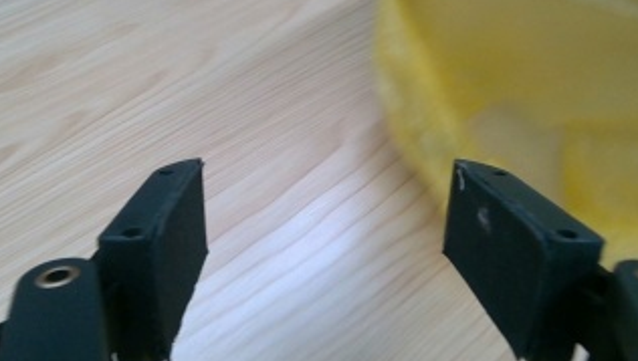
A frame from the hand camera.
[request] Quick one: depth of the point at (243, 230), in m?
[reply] Maybe 0.179 m.
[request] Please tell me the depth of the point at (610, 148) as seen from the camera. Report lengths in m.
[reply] Somewhere near 0.199 m.
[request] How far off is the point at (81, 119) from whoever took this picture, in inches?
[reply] Depth: 8.6 in.
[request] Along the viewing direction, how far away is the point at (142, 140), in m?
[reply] The point at (142, 140) sits about 0.210 m away.
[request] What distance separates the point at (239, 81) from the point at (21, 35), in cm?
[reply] Approximately 16.0 cm.
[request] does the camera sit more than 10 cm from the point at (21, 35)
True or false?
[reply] True.
